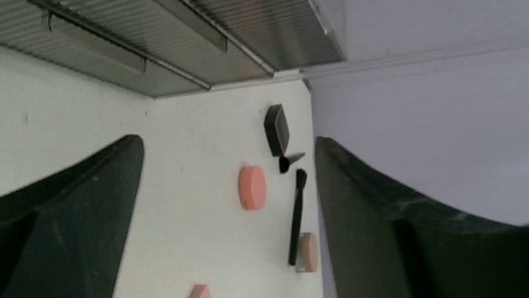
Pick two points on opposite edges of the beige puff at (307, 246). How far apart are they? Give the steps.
Actual size ~ 6.4 cm
Endpoints: (307, 232), (307, 272)
Size in the image = 272 - 232 = 40 px
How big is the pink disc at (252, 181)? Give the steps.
Actual size ~ 5.3 cm
Endpoints: (252, 166), (252, 210)
Size in the image = 210 - 166 = 44 px
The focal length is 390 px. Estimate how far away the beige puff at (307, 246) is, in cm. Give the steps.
Distance = focal length * actual size / size in the image = 390 * 6.4 / 40 = 62.4 cm
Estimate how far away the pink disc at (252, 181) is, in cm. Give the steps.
Distance = focal length * actual size / size in the image = 390 * 5.3 / 44 = 47.0 cm
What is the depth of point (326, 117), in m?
1.023
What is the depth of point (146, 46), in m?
0.213
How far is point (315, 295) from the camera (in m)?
0.749
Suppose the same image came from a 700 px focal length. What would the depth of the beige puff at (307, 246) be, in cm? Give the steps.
Distance = focal length * actual size / size in the image = 700 * 6.4 / 40 = 112.0 cm
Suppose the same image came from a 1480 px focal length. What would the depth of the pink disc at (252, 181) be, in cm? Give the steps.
Distance = focal length * actual size / size in the image = 1480 * 5.3 / 44 = 178.3 cm
